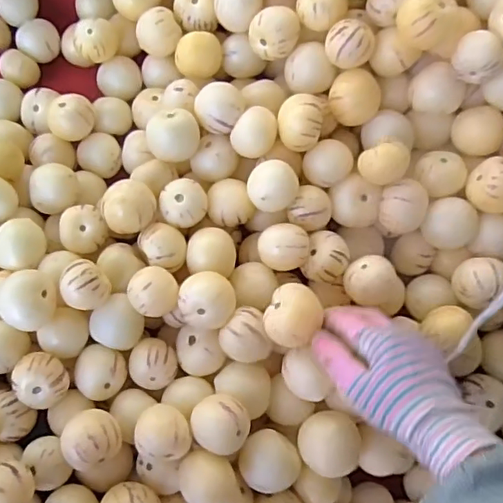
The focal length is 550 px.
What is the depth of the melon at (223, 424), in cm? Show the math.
Endpoints: (220, 393), (220, 456)
Physical span: about 5.4 cm
Span in the image = 456 - 393 = 63 px
Depth = focal length * physical span / span in the image = 550 * 5.4 / 63 = 47.1 cm
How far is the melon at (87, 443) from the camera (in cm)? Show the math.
Endpoints: (61, 453), (119, 424)
Physical span: about 5.7 cm
Span in the image = sqrt((119 - 61)^2 + (453 - 424)^2) = 65 px
Depth = focal length * physical span / span in the image = 550 * 5.7 / 65 = 48.2 cm
